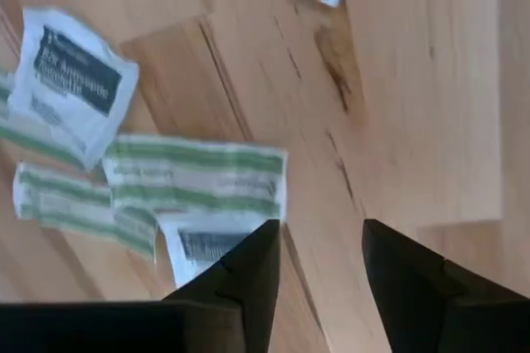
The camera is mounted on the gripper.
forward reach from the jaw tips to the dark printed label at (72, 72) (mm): 43
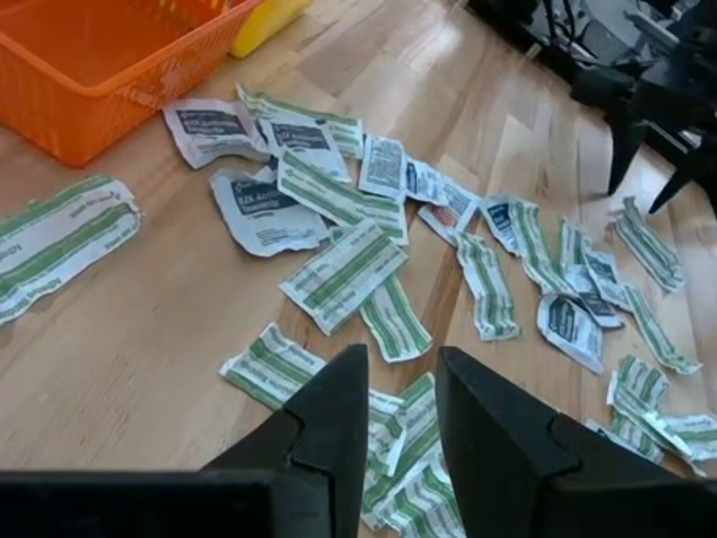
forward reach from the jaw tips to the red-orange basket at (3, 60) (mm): 103
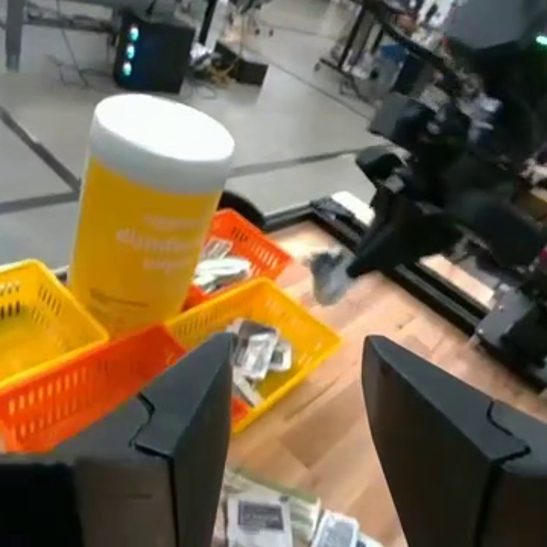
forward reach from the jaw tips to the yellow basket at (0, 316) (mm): 295
